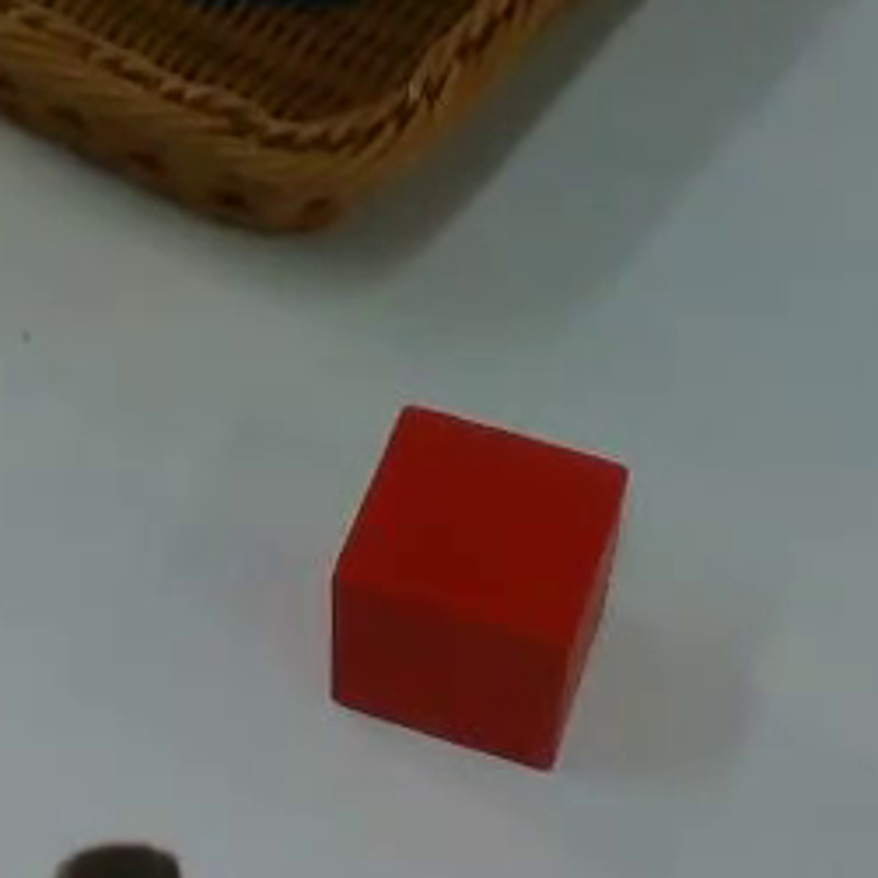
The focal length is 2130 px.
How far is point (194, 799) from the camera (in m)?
0.440
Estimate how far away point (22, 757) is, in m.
0.447
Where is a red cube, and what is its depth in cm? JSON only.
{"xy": [473, 564], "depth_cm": 41.7}
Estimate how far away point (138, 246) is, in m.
0.542
